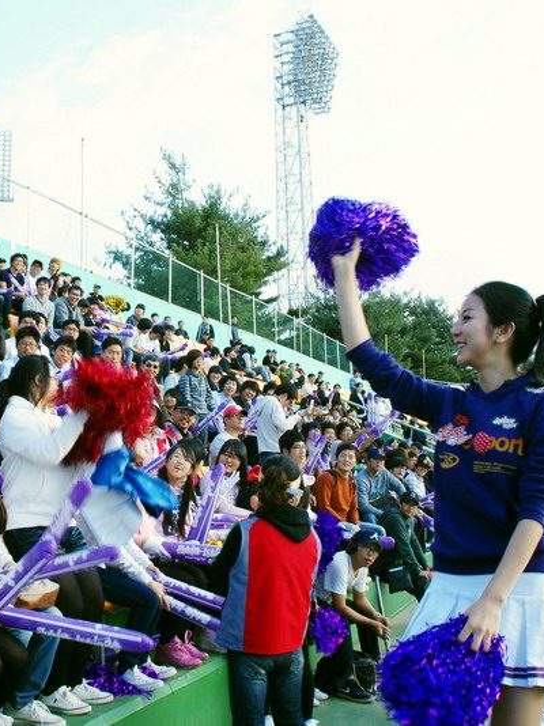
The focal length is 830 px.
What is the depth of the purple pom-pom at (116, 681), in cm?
413.7
